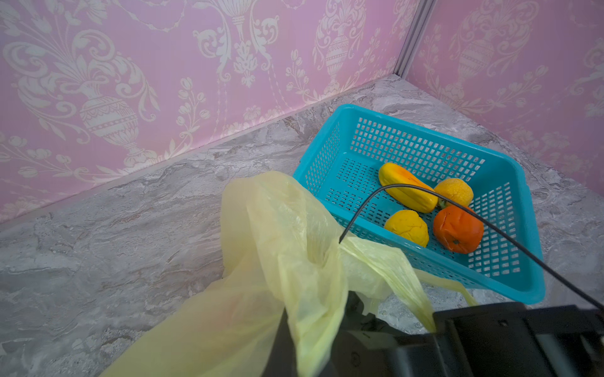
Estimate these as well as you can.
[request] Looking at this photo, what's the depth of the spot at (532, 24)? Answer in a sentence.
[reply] It's about 50.5 cm away.
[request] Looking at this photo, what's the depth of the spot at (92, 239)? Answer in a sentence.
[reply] It's about 38.1 cm away.
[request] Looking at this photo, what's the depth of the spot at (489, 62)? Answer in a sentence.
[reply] It's about 59.8 cm away.
